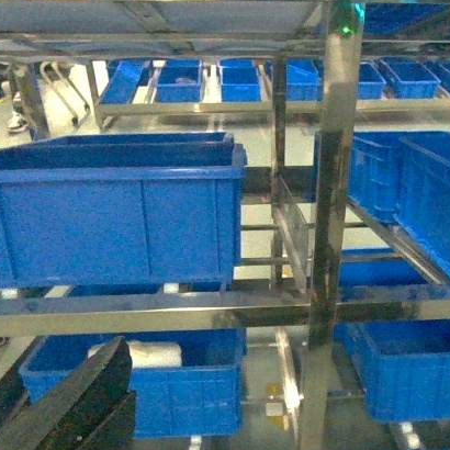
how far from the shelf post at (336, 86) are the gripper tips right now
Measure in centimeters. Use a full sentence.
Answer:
The distance from the fingertips to the shelf post at (336, 86) is 42.5 centimeters.
